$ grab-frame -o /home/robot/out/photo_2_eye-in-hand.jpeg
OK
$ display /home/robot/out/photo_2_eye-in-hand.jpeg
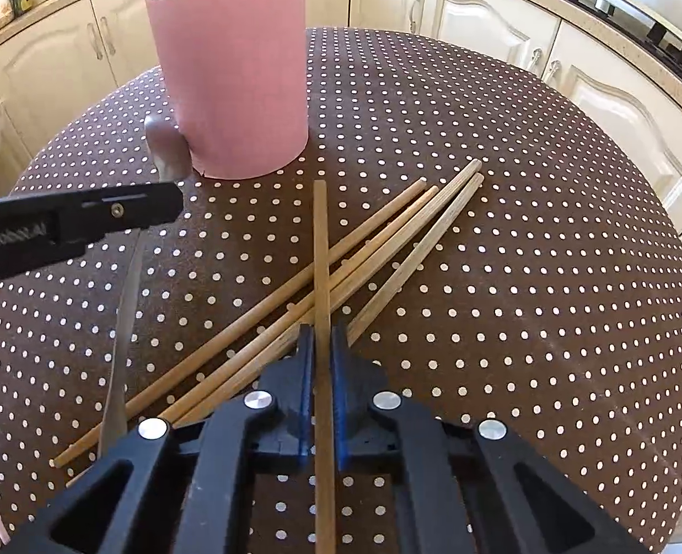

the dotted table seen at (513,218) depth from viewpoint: 18cm
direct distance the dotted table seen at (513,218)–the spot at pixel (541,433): 12cm
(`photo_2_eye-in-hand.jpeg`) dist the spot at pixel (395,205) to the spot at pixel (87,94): 118cm
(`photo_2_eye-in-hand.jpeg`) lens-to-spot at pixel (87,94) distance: 77cm
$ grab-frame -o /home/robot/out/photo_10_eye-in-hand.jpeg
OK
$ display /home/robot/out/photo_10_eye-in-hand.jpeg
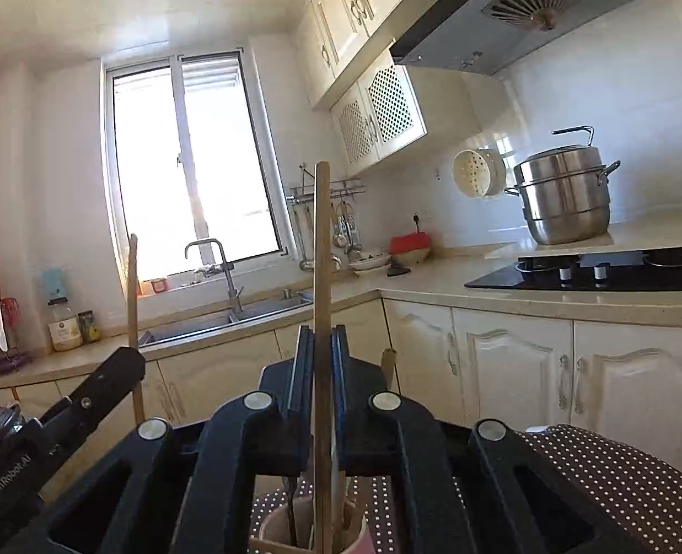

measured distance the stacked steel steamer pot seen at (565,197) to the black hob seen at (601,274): 25cm
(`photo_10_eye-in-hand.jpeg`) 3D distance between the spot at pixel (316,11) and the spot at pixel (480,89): 97cm
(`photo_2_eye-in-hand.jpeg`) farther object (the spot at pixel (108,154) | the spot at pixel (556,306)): the spot at pixel (108,154)
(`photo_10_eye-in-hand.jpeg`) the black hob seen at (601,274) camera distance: 59cm
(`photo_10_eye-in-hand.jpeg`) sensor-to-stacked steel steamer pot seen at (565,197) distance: 73cm
